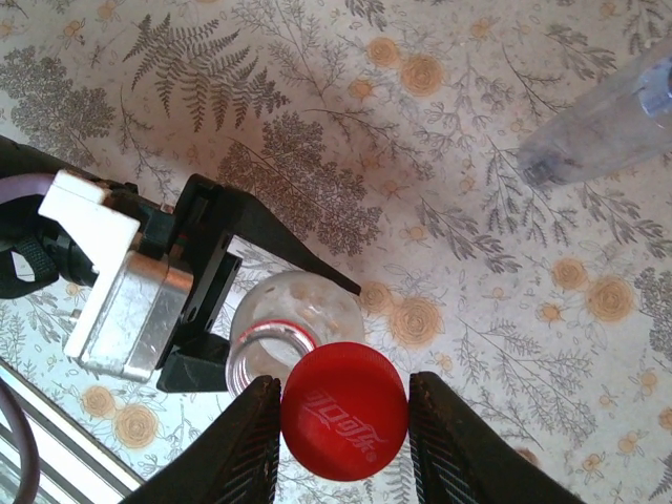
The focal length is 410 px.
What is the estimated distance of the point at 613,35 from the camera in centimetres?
36.3

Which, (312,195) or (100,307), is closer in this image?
(100,307)

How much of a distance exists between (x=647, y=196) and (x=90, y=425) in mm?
537

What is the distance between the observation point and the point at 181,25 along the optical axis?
0.37 meters

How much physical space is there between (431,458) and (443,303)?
0.29m

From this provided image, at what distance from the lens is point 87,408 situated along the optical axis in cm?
36.4

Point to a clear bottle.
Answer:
[275,334]

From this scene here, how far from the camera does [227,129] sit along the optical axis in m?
0.37

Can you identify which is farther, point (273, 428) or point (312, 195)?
point (312, 195)

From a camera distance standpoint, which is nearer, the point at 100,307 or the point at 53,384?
the point at 100,307

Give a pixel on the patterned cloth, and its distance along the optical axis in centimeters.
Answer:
[315,126], 36.7 centimeters

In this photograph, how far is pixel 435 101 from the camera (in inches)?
14.38

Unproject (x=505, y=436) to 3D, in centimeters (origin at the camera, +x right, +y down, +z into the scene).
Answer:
(14.7, 15.8, 35.5)

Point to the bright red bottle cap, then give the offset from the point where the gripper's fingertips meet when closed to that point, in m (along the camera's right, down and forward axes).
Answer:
[344,404], offset (0.000, 0.001, -0.006)

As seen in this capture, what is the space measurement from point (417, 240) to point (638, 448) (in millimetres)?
264

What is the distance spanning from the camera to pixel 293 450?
3.64 inches

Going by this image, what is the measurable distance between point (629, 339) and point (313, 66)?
37.0 centimetres

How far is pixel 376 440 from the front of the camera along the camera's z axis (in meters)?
0.09

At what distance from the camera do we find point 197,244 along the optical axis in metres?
0.21

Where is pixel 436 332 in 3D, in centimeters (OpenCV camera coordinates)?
(8.7, 6.7, 35.9)
